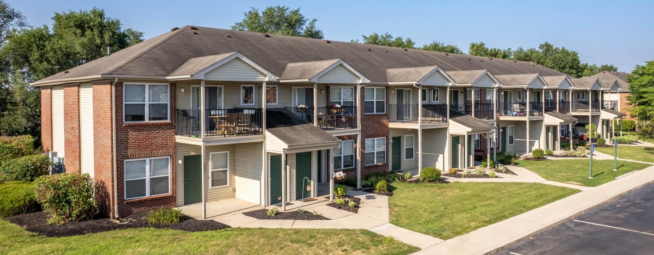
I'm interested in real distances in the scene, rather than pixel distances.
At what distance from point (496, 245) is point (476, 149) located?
17.6 m

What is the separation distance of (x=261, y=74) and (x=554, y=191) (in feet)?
44.7

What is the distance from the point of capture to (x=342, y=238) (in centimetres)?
1309

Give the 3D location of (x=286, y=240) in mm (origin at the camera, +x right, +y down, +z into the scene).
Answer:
(-1100, 3091, 12789)

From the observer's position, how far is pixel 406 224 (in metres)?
14.8

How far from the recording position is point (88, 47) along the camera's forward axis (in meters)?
35.6

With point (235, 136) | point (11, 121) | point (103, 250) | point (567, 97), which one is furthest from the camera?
point (567, 97)

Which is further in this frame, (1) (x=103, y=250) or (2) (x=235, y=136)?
(2) (x=235, y=136)

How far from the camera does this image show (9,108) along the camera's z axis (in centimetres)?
2955

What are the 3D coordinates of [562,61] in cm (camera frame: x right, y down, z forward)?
(3780, -1054, 7500)

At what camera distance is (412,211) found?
16609mm

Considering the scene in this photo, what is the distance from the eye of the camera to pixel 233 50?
69.7 ft

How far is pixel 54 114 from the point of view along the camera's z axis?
2167cm

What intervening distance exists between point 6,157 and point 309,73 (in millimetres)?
15055

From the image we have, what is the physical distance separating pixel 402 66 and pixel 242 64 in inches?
583

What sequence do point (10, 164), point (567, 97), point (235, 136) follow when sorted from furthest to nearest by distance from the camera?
point (567, 97) > point (10, 164) > point (235, 136)

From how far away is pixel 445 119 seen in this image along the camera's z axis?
1008 inches

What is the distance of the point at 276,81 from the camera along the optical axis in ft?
57.0

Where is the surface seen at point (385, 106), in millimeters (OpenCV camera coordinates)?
(3012, -1060, 24109)

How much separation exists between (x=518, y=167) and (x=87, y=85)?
23.3 metres

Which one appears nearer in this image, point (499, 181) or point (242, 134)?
point (242, 134)

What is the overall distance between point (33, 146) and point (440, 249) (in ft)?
81.3

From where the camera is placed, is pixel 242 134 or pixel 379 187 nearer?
pixel 242 134
